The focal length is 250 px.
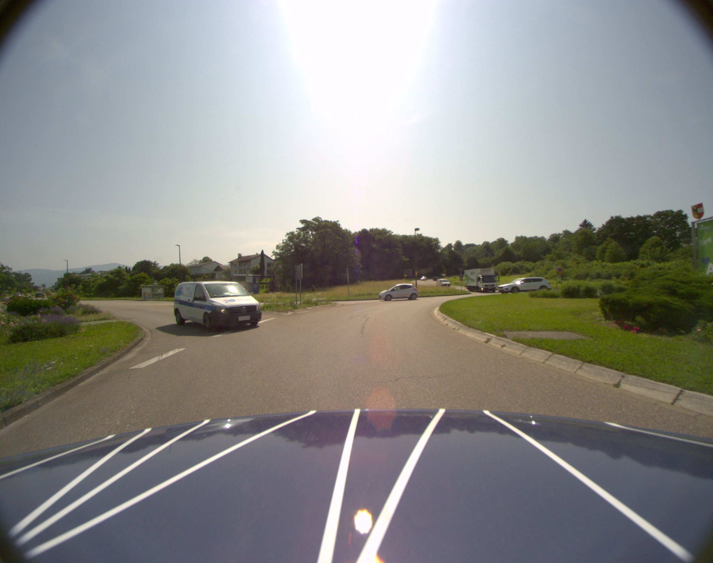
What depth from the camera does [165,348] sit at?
286 inches

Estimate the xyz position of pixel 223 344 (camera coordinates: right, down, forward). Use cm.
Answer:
(-404, 179, 753)

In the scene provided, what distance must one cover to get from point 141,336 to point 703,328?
15.1 metres

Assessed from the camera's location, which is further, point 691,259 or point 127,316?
point 127,316

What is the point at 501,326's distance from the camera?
7349 millimetres

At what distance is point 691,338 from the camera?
4966mm

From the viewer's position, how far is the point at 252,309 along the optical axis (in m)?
9.52

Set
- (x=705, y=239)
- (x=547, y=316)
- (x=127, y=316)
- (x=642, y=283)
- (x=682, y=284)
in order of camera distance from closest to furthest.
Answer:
1. (x=682, y=284)
2. (x=642, y=283)
3. (x=547, y=316)
4. (x=705, y=239)
5. (x=127, y=316)

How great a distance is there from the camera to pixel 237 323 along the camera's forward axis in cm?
901

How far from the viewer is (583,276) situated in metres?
46.2

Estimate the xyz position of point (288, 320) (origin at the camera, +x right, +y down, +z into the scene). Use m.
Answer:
(-3.40, 1.75, 12.30)

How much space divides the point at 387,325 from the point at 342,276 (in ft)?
201

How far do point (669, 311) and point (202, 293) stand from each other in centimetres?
1319

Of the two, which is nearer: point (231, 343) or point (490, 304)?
point (231, 343)

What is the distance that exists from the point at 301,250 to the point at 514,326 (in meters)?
65.3

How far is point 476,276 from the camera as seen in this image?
3749 centimetres

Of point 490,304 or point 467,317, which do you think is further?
point 490,304

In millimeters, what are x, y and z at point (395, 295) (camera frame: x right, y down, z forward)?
(3419, 969, 22547)

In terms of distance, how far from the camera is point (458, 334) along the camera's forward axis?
24.6 feet

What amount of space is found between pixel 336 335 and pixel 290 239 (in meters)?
66.7

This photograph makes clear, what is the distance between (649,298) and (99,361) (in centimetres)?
1295

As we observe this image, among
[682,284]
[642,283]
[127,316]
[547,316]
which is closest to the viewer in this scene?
[682,284]

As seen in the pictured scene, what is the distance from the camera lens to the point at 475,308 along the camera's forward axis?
40.4 feet
